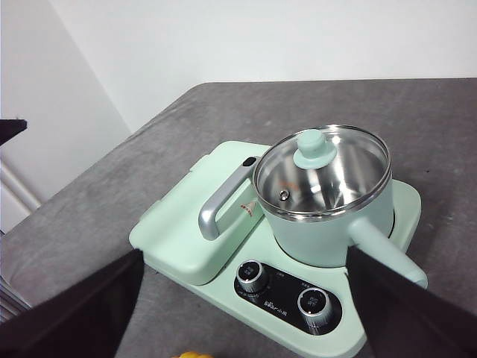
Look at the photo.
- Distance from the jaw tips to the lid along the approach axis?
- 23.9 centimeters
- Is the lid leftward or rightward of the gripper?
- right
